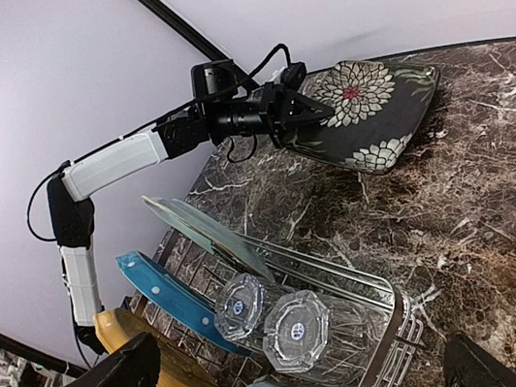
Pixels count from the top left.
The fingertips would draw level with the yellow plate seen at column 186, row 386 after a forward move of 0.108 m.
In the eye-in-hand camera, the up/down gap between the gripper's aim and the yellow plate seen at column 186, row 386 is 0.219 m down.
To bring the tool in line with the yellow plate seen at column 186, row 386, nudge it left.
